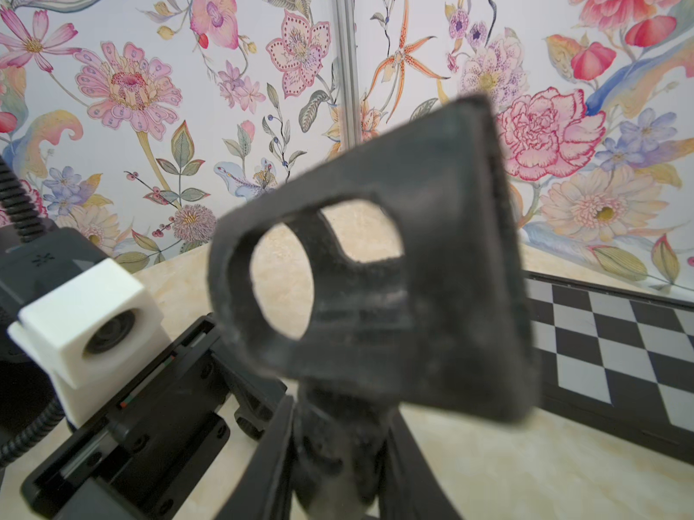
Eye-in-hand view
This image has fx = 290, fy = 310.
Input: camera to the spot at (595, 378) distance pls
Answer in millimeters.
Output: Maybe 276 mm.
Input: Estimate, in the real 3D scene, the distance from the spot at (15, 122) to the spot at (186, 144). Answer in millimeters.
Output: It comes to 237 mm.
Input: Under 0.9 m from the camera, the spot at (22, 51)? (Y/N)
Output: Y
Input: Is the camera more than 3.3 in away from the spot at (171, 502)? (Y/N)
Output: Y
